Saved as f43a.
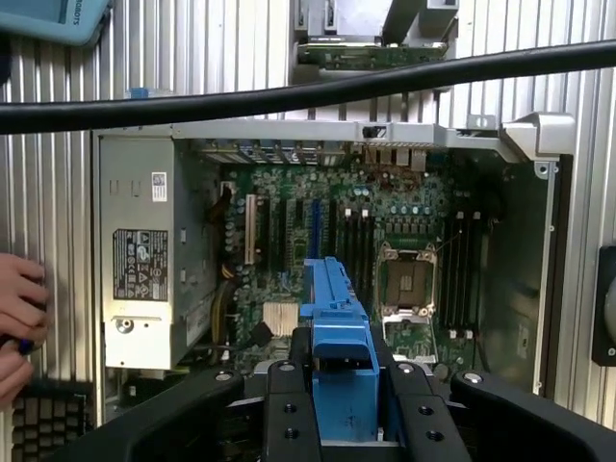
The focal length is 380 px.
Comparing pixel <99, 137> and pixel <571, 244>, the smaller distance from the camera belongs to pixel <99, 137>.
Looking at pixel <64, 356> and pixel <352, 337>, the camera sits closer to pixel <352, 337>.
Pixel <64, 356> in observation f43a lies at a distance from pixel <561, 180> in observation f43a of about 632 mm.
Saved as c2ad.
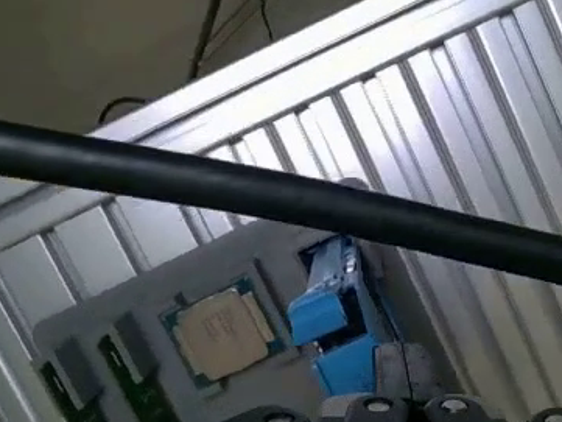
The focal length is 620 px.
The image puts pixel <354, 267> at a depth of 232 mm.
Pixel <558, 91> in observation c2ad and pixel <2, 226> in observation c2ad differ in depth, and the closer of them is pixel <558, 91> in observation c2ad.
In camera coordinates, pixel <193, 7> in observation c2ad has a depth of 1168 mm.
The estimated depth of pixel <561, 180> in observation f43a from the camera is 319 mm.
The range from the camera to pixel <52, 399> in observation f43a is 495 mm.
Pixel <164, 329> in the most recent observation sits 348 mm from the camera.
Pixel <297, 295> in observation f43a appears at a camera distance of 486 mm.
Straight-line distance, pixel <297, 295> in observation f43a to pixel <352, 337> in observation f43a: 371 mm.
